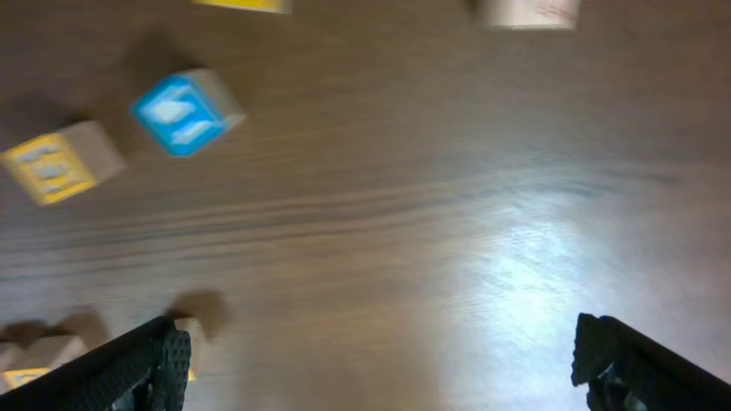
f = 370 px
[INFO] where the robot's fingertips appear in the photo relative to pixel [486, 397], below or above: above
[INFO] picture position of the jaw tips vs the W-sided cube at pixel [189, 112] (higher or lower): lower
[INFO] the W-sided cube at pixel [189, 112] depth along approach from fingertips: 0.104 meters
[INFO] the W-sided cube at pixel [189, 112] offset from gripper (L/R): left 0.082 meters
